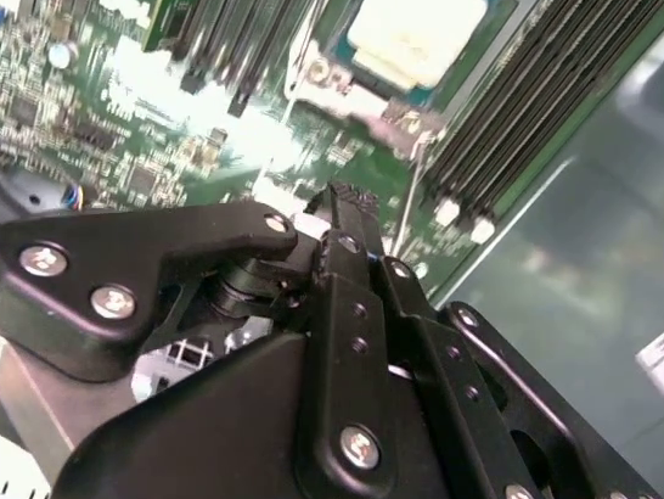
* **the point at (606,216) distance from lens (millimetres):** 188
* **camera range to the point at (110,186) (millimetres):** 228
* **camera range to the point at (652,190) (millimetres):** 174
